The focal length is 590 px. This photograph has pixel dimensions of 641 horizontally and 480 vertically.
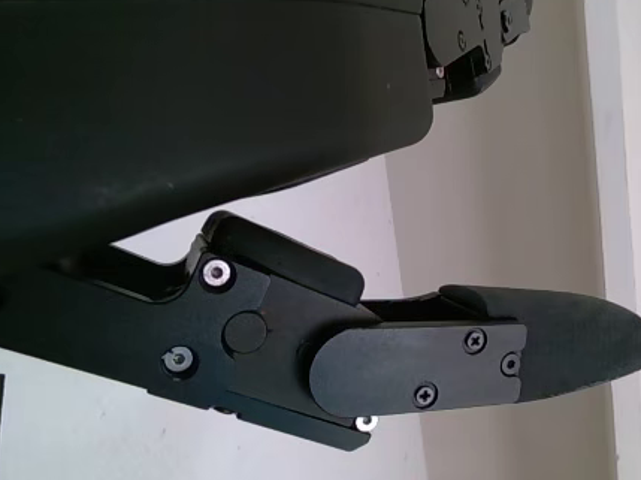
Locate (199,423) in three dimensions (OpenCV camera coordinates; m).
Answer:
(-0.055, 0.085, 0.274)

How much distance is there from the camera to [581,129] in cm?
48.8

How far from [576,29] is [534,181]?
131mm

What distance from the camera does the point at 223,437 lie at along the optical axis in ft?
0.955

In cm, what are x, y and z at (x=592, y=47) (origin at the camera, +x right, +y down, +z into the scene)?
(22.8, -16.2, 47.4)

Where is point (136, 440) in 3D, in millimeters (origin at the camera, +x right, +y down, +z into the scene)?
(-72, 79, 234)

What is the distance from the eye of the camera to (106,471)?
0.711 ft

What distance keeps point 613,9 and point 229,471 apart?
451 millimetres

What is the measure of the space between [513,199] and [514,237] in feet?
0.115

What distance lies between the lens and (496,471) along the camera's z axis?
580 mm

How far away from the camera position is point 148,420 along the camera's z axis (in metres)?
0.243

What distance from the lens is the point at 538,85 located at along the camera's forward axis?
496 mm

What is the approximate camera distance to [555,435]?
0.548 m

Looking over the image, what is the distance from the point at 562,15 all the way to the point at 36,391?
471 mm

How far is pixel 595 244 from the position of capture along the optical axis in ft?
1.642

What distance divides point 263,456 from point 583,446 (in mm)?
366

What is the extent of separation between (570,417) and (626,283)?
14.3 centimetres

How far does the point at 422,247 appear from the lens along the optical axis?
56.6 cm
